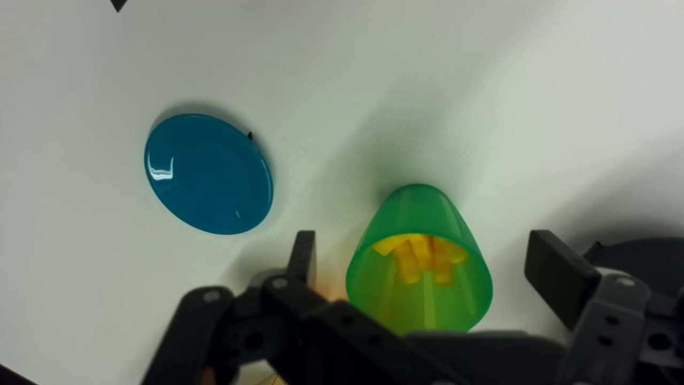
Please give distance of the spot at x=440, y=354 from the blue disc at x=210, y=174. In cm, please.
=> I get 23.3 centimetres.
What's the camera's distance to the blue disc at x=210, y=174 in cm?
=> That's 28.2 centimetres.
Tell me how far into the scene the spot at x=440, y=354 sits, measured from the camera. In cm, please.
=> The camera is 8.7 centimetres from the spot at x=440, y=354.
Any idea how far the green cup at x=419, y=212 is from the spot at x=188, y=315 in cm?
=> About 14.0 centimetres, straight-line.
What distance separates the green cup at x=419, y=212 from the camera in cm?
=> I'd estimate 21.3 centimetres.
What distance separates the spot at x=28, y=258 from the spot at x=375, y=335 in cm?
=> The distance is about 41.5 centimetres.
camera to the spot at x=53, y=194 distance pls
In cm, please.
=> About 32.5 centimetres from the camera.
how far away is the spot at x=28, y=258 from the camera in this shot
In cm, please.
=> About 36.9 centimetres from the camera.
